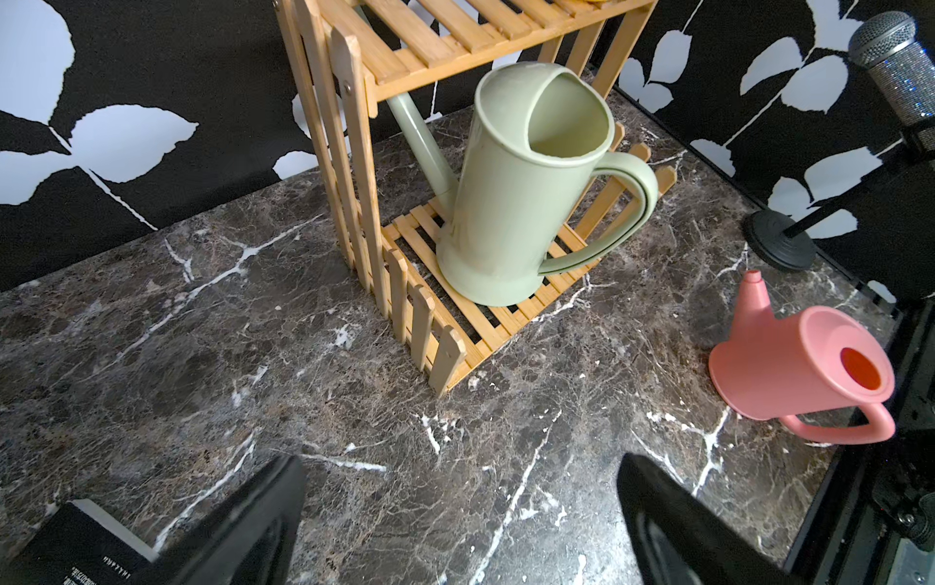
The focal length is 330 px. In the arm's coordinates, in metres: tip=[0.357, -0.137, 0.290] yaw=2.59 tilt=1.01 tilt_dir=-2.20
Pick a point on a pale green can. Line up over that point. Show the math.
Pale green can: at (515, 193)
Going straight down, the gripper lands at: (426, 483)
Gap right in the image: about 0.056 m
Gap up in the image: about 0.189 m
Image right, in the arm's axes = (cos(yaw), sin(yaw)) = (cos(2.59), sin(2.59)) = (-0.852, 0.524)
Image up, in the arm's axes = (-sin(yaw), cos(yaw)) = (-0.524, -0.852)
Move = gap right * image right + gap up * image up = 0.056 * (-0.852, 0.524) + 0.189 * (-0.524, -0.852) = (-0.147, -0.132) m
Target = tip + move = (0.357, -0.137) + (-0.147, -0.132) = (0.210, -0.269) m
Distance to move = sqrt((-0.147)^2 + (-0.132)^2) = 0.198 m
Lined up before moving (within 0.02 m)? 0.198 >= 0.02, so no
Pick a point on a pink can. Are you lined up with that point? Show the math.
Pink can: at (799, 365)
Going straight down, the gripper lands at: (426, 483)
Gap right in the image: about 0.366 m
Gap up in the image: about 0.095 m
Image right, in the arm's axes = (cos(yaw), sin(yaw)) = (cos(2.59), sin(2.59)) = (-0.852, 0.524)
Image up, in the arm's axes = (-sin(yaw), cos(yaw)) = (-0.524, -0.852)
Move = gap right * image right + gap up * image up = 0.366 * (-0.852, 0.524) + 0.095 * (-0.524, -0.852) = (-0.362, 0.111) m
Target = tip + move = (0.357, -0.137) + (-0.362, 0.111) = (-0.005, -0.026) m
Distance to move = sqrt((-0.362)^2 + 0.111^2) = 0.379 m
Lined up (within 0.02 m)? 0.379 >= 0.02, so no
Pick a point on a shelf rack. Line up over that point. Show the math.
Shelf rack: at (430, 51)
Going straight down, the gripper lands at: (426, 483)
Gap right in the image: about -0.017 m
Gap up in the image: about 0.192 m
Image right, in the arm's axes = (cos(yaw), sin(yaw)) = (cos(2.59), sin(2.59)) = (-0.852, 0.524)
Image up, in the arm's axes = (-sin(yaw), cos(yaw)) = (-0.524, -0.852)
Move = gap right * image right + gap up * image up = -0.017 * (-0.852, 0.524) + 0.192 * (-0.524, -0.852) = (-0.086, -0.172) m
Target = tip + move = (0.357, -0.137) + (-0.086, -0.172) = (0.271, -0.309) m
Distance to move = sqrt((-0.086)^2 + (-0.172)^2) = 0.192 m
Lined up before moving (within 0.02 m)? 0.192 >= 0.02, so no
